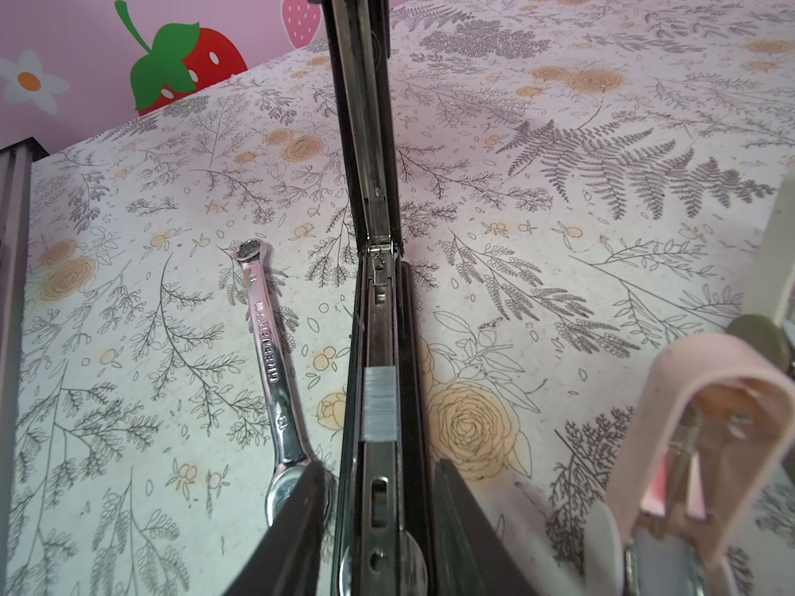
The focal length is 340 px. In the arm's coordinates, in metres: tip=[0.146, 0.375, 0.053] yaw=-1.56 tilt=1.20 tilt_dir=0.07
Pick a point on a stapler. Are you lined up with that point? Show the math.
Stapler: pixel (721, 412)
Where the gripper would land if lowered straight down: (383, 495)
Error right in the picture: about 0.083 m
Error up in the picture: about 0.005 m
Picture right, in the arm's axes = (cos(yaw), sin(yaw)) = (cos(-1.56), sin(-1.56)) = (0.011, -1.000)
Picture up, in the arm's axes = (-sin(yaw), cos(yaw)) = (1.000, 0.011)
Move = error right * picture right + error up * picture up = 0.083 * (0.011, -1.000) + 0.005 * (1.000, 0.011) = (0.006, -0.083) m
New position = tip + move = (0.146, 0.375) + (0.006, -0.083) = (0.152, 0.292) m
Length of the move = sqrt(0.006^2 + (-0.083)^2) = 0.083 m
Lined up (within 0.02 m)? 0.083 >= 0.02, so no
